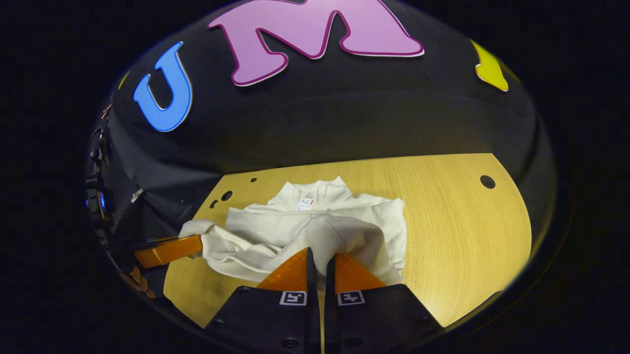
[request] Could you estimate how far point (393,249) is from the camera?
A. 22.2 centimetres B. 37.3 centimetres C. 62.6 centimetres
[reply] A.
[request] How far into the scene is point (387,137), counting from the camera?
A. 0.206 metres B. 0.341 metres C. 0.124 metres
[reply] B.
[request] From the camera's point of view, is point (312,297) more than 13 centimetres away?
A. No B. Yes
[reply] A.
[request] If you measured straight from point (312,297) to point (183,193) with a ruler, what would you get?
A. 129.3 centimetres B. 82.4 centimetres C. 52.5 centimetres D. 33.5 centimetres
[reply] B.
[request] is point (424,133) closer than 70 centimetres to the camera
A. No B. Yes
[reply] B.
